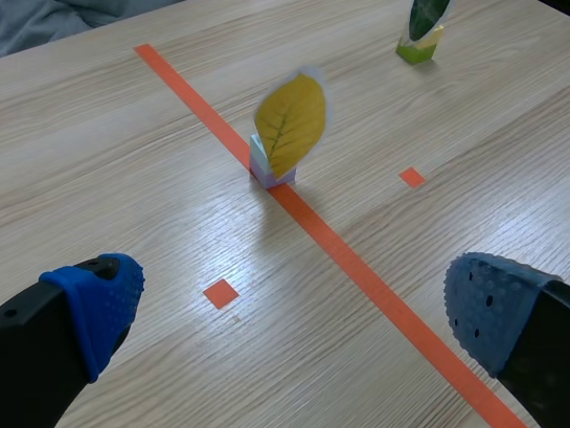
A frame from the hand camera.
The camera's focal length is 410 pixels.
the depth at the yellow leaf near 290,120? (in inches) Depth: 12.2 inches.
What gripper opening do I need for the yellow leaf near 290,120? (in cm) Best guess: 6.0 centimeters.
